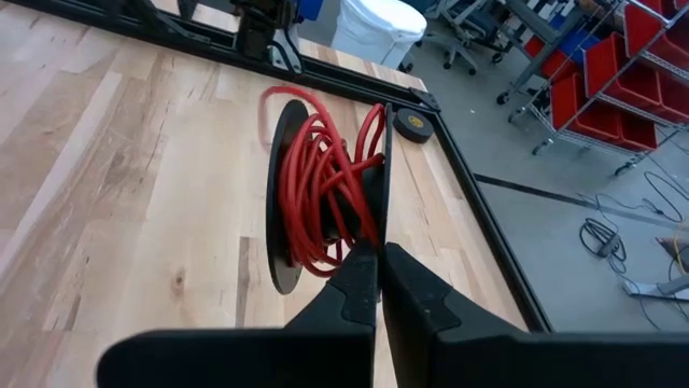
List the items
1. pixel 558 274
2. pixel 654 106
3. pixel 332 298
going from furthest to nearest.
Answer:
pixel 654 106 > pixel 558 274 > pixel 332 298

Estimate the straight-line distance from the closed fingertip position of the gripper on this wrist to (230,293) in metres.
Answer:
0.249

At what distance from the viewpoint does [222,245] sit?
1.134ft

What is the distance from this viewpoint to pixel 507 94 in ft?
10.746

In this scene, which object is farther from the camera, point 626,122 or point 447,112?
point 626,122

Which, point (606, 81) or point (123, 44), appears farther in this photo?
point (606, 81)

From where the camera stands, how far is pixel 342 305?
6.5 cm

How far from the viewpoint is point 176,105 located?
1.470ft

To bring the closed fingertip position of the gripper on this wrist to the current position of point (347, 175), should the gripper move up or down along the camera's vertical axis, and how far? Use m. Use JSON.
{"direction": "up", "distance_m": 0.024}

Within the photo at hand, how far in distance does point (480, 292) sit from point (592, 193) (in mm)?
2952

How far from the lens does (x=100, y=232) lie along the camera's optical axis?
306 millimetres

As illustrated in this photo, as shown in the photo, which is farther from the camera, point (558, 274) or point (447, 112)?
point (447, 112)

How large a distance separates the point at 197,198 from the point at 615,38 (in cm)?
322.5

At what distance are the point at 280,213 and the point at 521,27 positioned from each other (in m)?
4.337

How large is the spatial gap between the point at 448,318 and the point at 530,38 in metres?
4.000

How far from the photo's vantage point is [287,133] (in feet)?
0.330

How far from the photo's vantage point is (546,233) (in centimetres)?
210.2

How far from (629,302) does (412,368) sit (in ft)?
8.355

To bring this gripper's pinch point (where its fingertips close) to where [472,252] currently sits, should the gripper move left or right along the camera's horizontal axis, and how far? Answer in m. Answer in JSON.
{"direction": "right", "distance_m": 0.167}

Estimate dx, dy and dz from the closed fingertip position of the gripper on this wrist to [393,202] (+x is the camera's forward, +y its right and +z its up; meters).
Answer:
(0.387, 0.056, 0.010)

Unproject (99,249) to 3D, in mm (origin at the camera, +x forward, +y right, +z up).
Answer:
(297, -212, -46)

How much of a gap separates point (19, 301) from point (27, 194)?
10.2 centimetres

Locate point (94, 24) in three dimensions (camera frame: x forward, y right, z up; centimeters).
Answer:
(48.5, -35.4, 24.1)

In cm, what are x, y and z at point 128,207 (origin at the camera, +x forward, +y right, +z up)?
(33.2, -20.9, -1.1)

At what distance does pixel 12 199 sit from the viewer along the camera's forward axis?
0.967 ft

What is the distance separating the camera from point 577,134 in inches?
108.36

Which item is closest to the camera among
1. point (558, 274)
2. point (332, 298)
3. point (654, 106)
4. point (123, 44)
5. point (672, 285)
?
point (332, 298)
